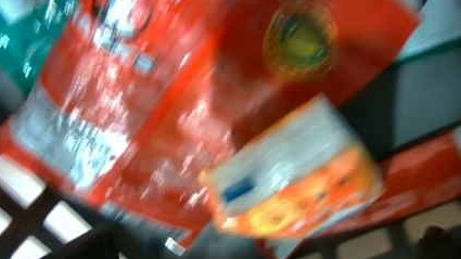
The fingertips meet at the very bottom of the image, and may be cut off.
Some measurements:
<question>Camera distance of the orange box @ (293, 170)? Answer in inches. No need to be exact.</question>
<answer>4 inches</answer>
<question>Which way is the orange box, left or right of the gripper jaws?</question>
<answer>Right</answer>
